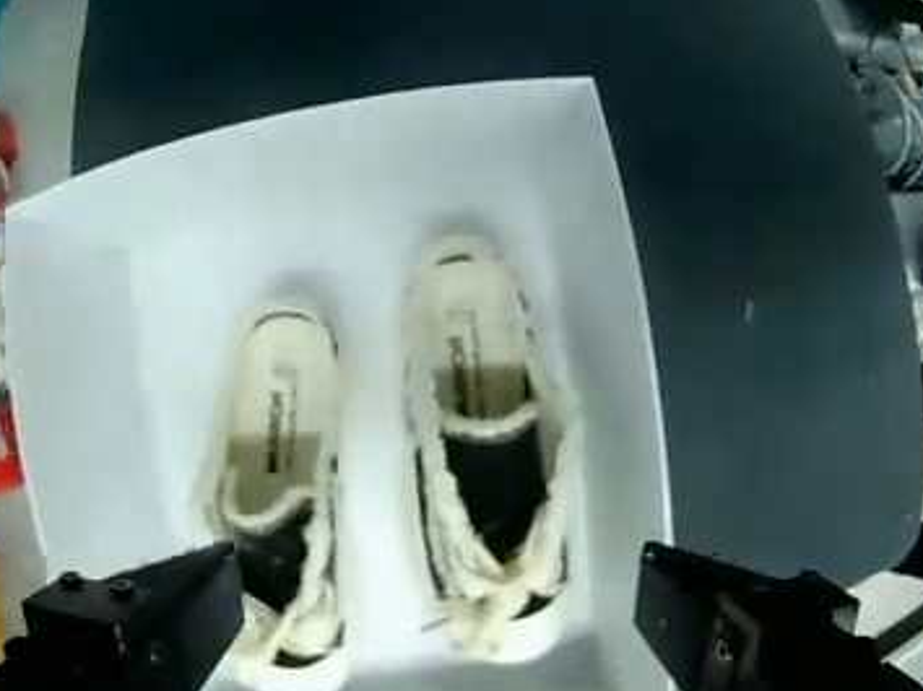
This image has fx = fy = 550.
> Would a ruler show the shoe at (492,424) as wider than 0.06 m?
yes
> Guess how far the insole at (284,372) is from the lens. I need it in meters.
0.327 m
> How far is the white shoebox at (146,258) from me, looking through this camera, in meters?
0.344 m
